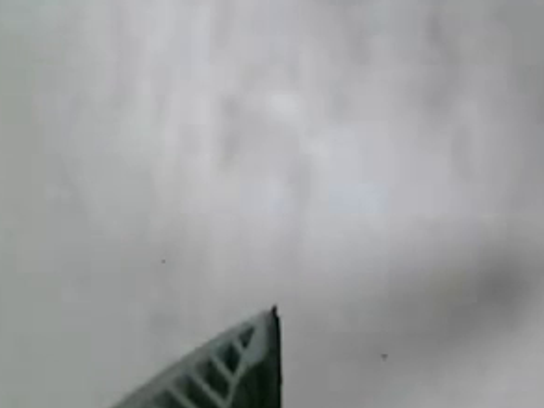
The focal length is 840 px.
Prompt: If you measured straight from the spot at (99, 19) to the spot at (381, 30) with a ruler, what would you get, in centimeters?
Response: Approximately 5.4 cm.

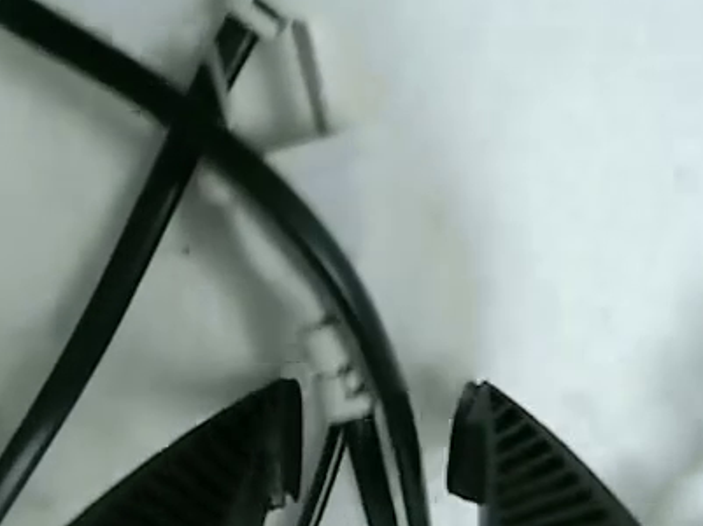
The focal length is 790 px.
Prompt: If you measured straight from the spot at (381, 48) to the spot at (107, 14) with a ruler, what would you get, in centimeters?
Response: Approximately 3.9 cm.

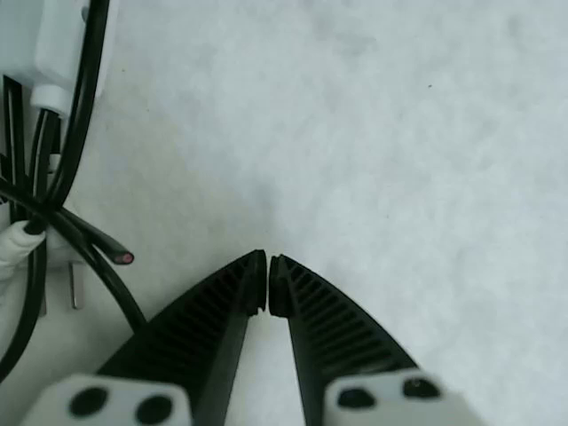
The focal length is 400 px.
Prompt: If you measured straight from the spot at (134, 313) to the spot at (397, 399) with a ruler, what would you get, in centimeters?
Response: Approximately 8.2 cm.

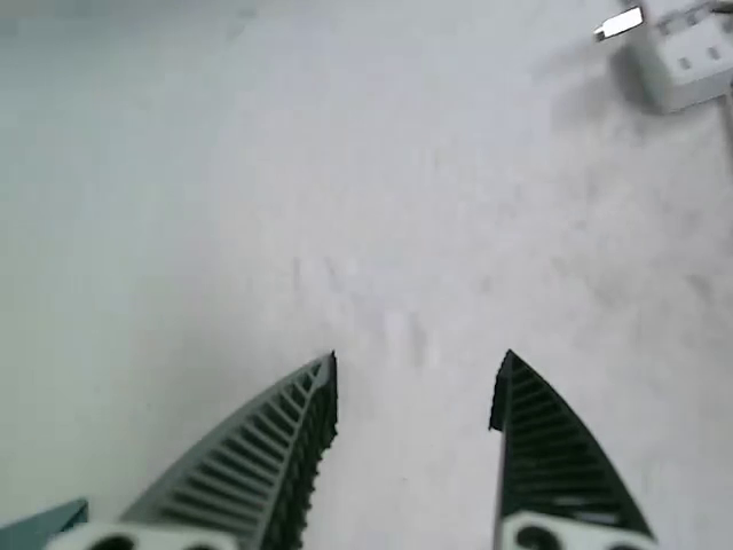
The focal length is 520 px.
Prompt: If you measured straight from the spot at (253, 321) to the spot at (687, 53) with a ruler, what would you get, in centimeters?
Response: Approximately 22.0 cm.

